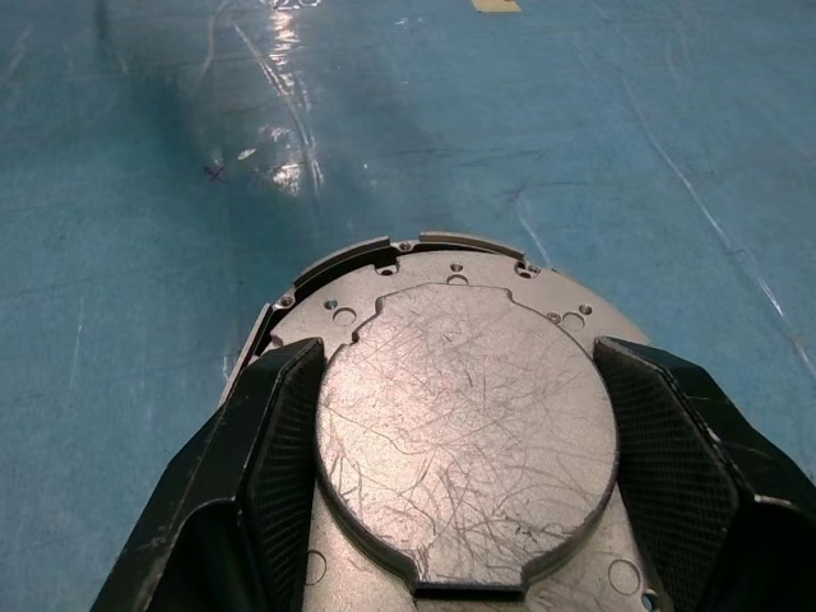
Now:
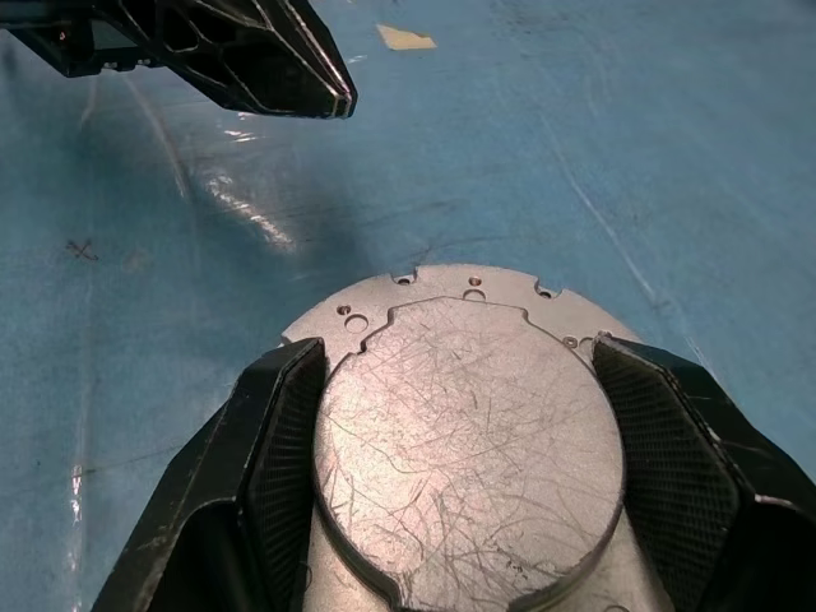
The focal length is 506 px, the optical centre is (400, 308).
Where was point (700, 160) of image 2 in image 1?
[777, 123]
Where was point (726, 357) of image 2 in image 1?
[795, 299]
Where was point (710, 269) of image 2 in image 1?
[783, 222]
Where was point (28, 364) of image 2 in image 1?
[181, 264]
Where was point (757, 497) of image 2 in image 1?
on the gripper
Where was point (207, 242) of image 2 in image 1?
[323, 174]
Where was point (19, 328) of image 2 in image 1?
[171, 235]
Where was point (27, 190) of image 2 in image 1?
[163, 123]
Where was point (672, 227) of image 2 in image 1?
[747, 183]
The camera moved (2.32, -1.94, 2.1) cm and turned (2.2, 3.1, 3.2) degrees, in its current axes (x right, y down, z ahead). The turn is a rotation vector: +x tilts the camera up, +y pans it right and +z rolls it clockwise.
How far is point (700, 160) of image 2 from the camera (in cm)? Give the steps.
Match in image 1: (777, 123)
Lens distortion: small
Corrected for the turn = (777, 123) rotated by (-2.2, -3.1, -3.2) degrees = (722, 132)
Disparity in y = 132 − 160 = -28 px
Pixels from centre = 132 − 308 = -176 px
Depth = (focal length × move down − pixels from centre × move ahead) ÷ disparity = (506 × (-1.94) − (-176) × 2.1) ÷ (-28) = (-981.64 − (-369.6)) ÷ (-28) = -612.04 ÷ (-28) = 21.9 cm
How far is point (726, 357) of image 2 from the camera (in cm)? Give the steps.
Match in image 1: (795, 299)
Lens distortion: small
Corrected for the turn = (795, 299) rotated by (-2.2, -3.1, -3.2) degrees = (752, 298)
Disparity in y = 298 − 357 = -59 px
Pixels from centre = 298 − 308 = -10 px
Depth = (focal length × move down − pixels from centre × move ahead) ÷ disparity = (506 × (-1.94) − (-10) × 2.1) ÷ (-59) = (-981.64 − (-21)) ÷ (-59) = -960.64 ÷ (-59) = 16.3 cm
